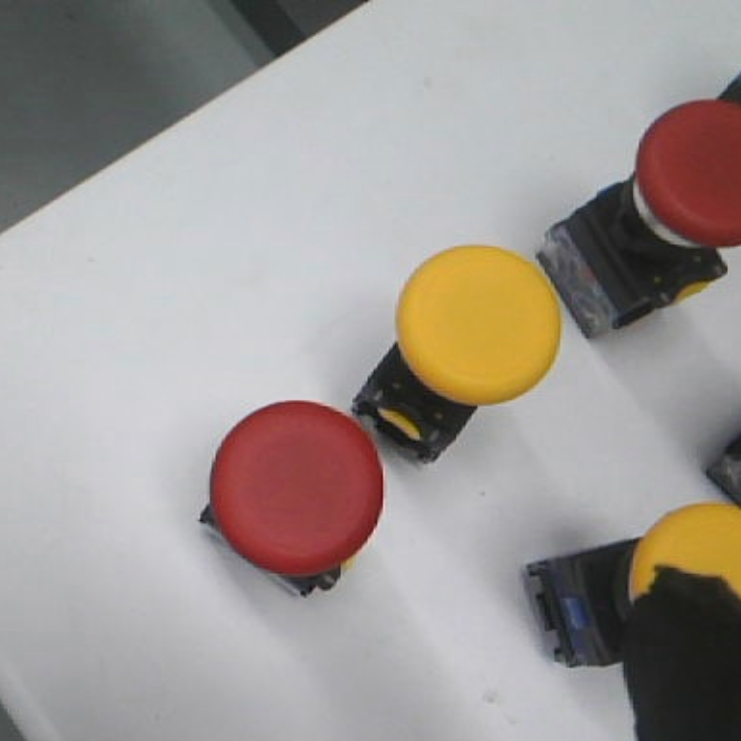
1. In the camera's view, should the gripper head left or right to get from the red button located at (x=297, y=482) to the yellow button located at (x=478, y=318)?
Right.
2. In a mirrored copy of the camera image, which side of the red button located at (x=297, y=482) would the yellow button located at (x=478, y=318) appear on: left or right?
Left.
